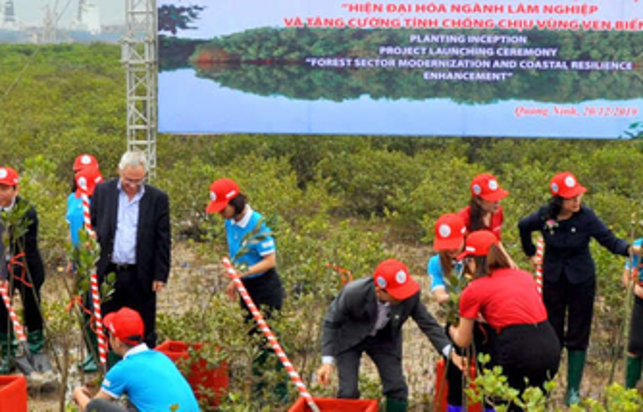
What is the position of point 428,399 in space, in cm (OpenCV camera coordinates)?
(68, 123, 667)

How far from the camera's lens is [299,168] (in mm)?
16190

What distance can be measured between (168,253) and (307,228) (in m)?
1.68

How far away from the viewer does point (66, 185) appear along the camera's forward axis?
1543 cm

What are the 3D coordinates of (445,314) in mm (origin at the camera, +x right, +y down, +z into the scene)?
(647, 566, 5442)

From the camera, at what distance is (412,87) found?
12549 mm

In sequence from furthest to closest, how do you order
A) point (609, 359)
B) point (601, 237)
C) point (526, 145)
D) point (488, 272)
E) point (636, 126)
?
point (526, 145) > point (636, 126) > point (609, 359) > point (601, 237) > point (488, 272)

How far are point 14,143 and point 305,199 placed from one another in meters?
7.46

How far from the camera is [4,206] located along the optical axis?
21.4 feet

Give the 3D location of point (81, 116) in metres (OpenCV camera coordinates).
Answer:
(-4.81, -1.80, 20.72)

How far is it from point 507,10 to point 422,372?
6107mm

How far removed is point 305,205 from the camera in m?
11.9

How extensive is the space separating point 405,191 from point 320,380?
8.41 meters

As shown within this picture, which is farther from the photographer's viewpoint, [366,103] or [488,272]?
[366,103]

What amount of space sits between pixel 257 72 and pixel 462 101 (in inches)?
99.0

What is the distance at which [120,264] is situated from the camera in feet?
21.6

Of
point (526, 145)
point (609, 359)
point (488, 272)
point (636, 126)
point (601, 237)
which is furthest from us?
point (526, 145)

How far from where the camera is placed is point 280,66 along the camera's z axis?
41.0 ft

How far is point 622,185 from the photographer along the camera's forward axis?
1310 centimetres

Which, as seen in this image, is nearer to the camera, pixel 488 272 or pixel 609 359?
pixel 488 272

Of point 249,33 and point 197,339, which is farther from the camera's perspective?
point 249,33

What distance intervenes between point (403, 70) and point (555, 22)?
1.87m

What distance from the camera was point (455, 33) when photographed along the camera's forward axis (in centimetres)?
1240
